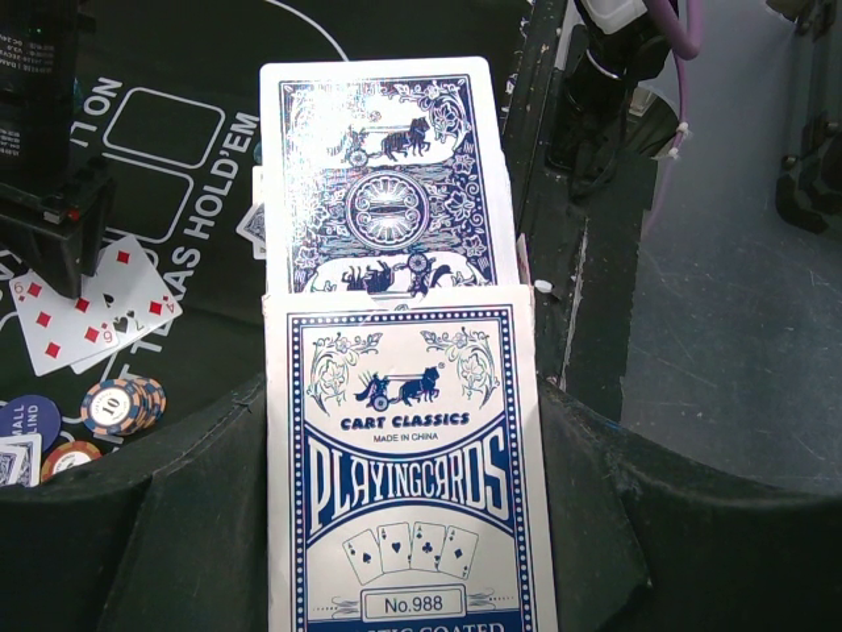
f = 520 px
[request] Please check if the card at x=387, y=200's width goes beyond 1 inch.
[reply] yes
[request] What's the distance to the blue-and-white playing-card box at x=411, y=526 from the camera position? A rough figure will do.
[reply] 4 inches
